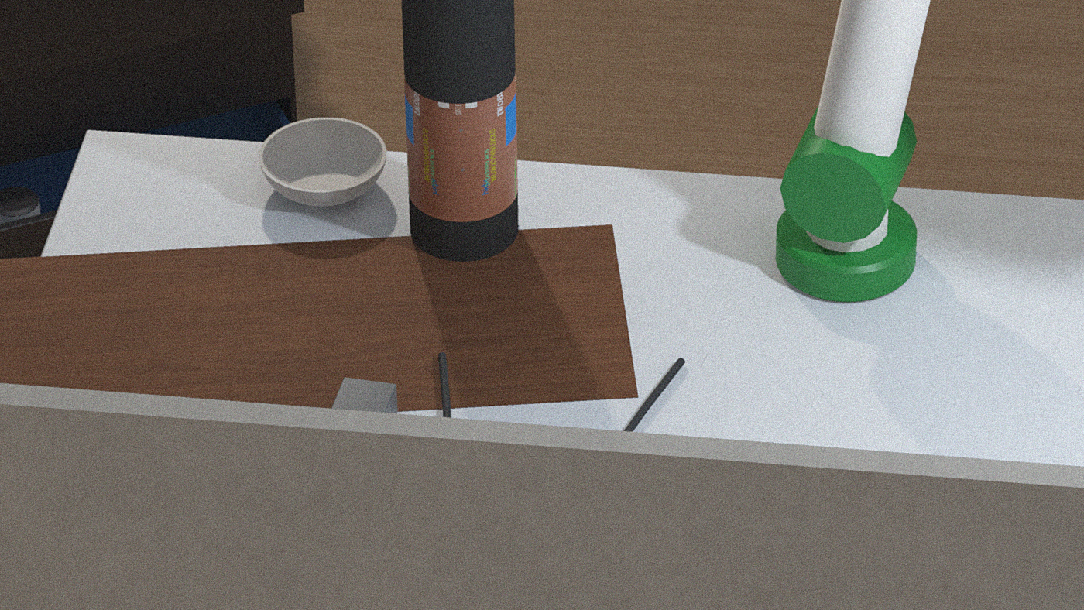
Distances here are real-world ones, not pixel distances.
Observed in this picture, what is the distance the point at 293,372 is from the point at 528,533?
2.615 ft

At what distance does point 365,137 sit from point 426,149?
162 mm

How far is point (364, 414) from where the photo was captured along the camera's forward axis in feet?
9.235

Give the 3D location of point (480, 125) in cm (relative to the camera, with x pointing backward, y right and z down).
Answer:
(-363.5, -4.8, -14.1)

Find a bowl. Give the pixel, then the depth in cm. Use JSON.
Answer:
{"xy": [323, 160], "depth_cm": 381.8}

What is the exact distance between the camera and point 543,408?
356.5cm

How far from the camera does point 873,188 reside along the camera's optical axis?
11.795ft

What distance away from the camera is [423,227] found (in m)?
3.709

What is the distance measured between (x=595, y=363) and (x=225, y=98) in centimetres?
157.2

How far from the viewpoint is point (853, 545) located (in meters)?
2.803

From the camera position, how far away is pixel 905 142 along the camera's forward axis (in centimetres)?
364.5

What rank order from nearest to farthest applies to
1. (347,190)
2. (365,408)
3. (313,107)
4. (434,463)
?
(434,463) → (365,408) → (347,190) → (313,107)

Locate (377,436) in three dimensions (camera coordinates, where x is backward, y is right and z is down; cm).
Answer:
(-280.2, -10.0, 8.0)

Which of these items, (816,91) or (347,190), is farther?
(816,91)

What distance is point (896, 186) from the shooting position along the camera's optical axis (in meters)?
3.631

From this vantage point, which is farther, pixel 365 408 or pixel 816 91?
pixel 816 91

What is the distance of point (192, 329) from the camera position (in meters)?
3.648

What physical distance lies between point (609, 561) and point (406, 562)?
0.419ft
